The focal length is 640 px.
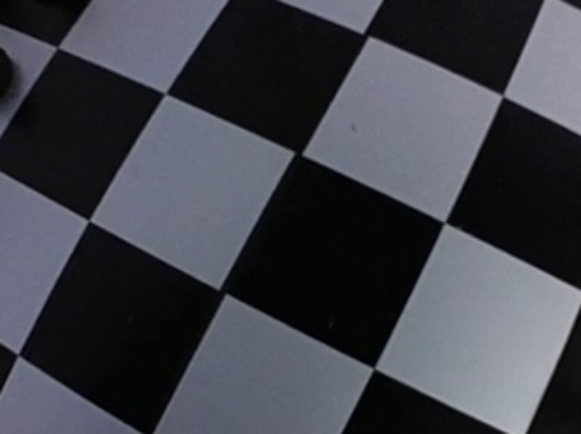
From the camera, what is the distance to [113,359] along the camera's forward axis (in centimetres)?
12.0

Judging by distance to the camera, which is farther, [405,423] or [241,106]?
[241,106]

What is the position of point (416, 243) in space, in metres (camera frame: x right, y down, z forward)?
(0.024, 0.005, 0.121)

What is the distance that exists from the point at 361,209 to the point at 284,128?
23 mm

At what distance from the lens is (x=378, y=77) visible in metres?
0.132

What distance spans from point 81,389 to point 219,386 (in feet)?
0.092

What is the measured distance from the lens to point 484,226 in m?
0.121

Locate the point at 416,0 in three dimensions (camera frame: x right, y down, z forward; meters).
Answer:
(0.028, -0.049, 0.137)

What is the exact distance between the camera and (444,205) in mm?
123

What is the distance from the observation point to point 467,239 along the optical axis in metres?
0.121

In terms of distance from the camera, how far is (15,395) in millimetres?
119

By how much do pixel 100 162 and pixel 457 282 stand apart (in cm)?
7.7

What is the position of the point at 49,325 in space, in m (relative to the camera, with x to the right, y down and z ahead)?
(-0.049, 0.022, 0.123)

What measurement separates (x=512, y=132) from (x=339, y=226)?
0.041 meters

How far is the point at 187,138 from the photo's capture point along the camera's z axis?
13.2 cm

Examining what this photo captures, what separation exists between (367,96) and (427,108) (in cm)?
1.3

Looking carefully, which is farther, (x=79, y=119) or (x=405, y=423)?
(x=79, y=119)

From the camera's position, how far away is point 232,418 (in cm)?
11.5

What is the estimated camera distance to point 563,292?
11.6cm

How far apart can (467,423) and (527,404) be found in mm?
12
